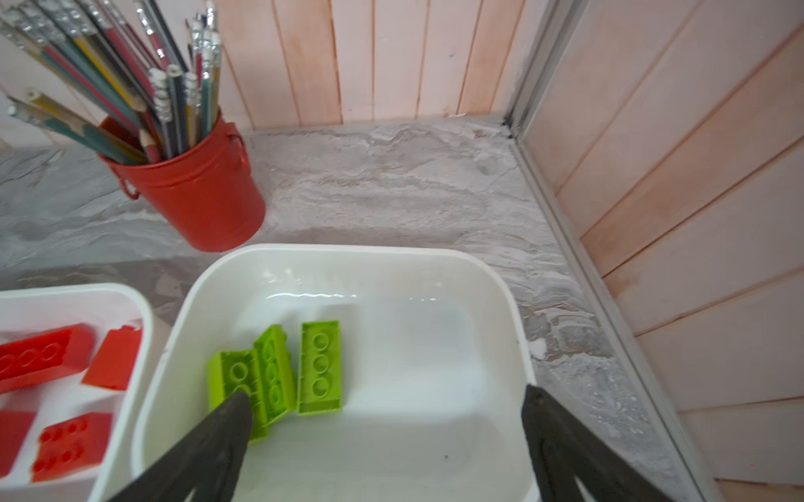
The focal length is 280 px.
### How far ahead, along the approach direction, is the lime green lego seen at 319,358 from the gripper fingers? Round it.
Still 10 centimeters.

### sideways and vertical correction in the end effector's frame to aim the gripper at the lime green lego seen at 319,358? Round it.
The gripper should go 5 centimeters left and 8 centimeters down.

